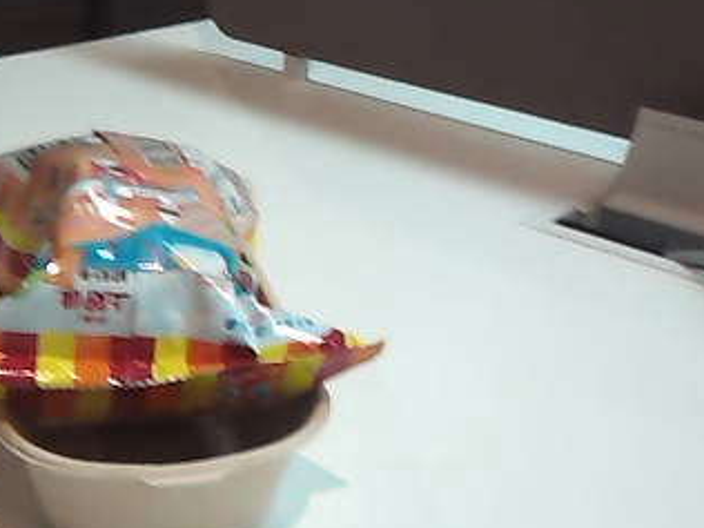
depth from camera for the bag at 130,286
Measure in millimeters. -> Approximately 302 mm
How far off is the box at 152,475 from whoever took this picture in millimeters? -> Approximately 289 mm
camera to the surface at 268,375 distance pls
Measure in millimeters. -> Approximately 317 mm
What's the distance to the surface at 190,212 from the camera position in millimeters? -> Approximately 329 mm
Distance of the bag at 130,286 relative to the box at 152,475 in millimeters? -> Approximately 58 mm
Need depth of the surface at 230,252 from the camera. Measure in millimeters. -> Approximately 327 mm
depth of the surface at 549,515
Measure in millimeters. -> Approximately 372 mm
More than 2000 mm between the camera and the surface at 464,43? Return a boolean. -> False
